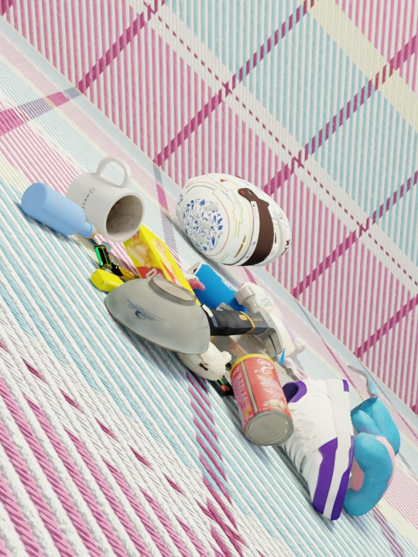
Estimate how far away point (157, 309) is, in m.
0.904
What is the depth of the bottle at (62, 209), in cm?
99.7
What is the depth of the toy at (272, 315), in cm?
164.5
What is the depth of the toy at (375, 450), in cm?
109.1
